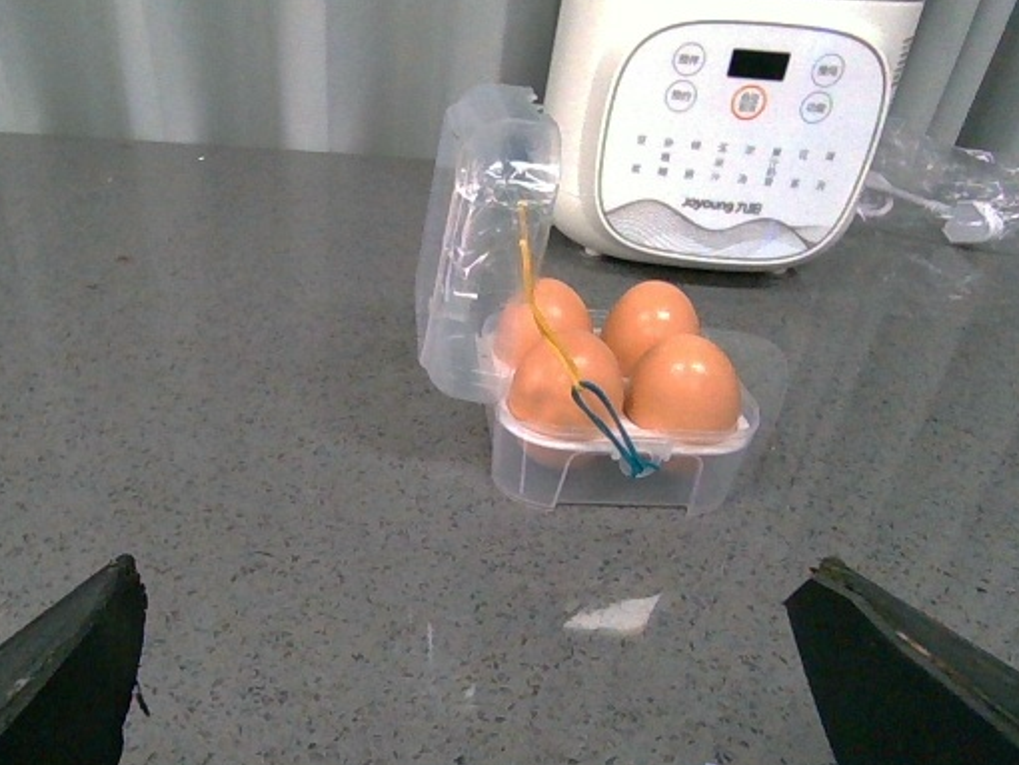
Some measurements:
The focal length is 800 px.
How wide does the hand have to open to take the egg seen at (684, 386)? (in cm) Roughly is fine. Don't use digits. Four centimetres
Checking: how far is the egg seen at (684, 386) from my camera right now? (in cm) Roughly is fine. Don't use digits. Twenty-nine centimetres
